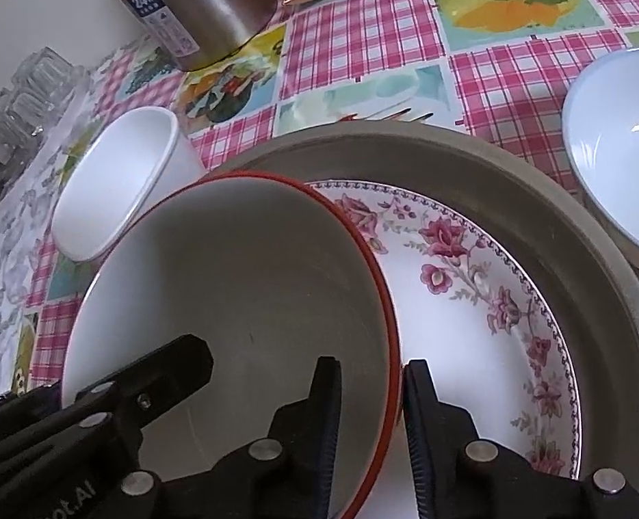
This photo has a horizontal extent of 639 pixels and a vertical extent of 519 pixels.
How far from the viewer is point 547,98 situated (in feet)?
0.650

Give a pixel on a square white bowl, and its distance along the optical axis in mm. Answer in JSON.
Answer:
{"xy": [117, 182], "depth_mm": 285}

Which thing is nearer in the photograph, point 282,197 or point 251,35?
point 282,197

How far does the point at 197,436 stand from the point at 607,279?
14.7cm

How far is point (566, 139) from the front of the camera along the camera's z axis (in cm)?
12.6

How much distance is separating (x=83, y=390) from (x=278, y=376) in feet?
0.223

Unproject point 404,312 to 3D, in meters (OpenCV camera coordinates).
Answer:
(0.030, 0.019, 0.144)

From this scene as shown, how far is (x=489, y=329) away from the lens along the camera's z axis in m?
0.124

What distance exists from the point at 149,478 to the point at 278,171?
0.432 feet

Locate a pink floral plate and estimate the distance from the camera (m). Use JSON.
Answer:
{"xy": [465, 297], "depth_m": 0.131}

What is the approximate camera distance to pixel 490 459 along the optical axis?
0.069m

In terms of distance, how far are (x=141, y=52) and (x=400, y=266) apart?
50.7 cm

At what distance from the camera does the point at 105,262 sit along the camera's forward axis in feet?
0.430

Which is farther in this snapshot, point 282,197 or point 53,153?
point 53,153

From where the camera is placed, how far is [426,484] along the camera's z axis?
7.0cm

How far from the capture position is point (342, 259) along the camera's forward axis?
111 millimetres

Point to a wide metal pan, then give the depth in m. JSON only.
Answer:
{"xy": [595, 256], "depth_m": 0.103}

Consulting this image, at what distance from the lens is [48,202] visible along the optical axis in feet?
1.351

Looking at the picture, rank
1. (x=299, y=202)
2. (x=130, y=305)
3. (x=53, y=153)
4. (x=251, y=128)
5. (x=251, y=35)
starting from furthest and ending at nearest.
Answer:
(x=53, y=153) → (x=251, y=35) → (x=251, y=128) → (x=130, y=305) → (x=299, y=202)

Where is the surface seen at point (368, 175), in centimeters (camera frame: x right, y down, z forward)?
(1.8, -3.2, 15.7)
